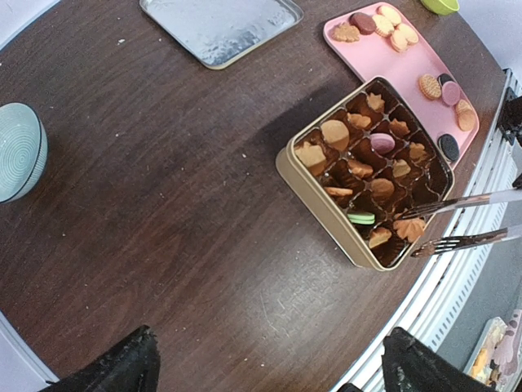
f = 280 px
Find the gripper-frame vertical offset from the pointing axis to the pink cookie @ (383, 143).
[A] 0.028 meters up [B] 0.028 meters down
[A] 0.028 meters up
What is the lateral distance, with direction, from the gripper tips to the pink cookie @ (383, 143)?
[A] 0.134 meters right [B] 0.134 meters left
[A] 0.134 meters right
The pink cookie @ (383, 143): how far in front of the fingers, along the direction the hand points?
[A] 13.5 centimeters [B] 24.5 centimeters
[B] 24.5 centimeters
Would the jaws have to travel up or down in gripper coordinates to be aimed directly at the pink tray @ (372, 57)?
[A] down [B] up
[B] up
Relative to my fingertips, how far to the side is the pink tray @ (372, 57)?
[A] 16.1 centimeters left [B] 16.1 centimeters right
[B] 16.1 centimeters right
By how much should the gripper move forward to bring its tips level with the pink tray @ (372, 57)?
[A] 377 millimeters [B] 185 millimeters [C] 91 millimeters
[A] 377 millimeters
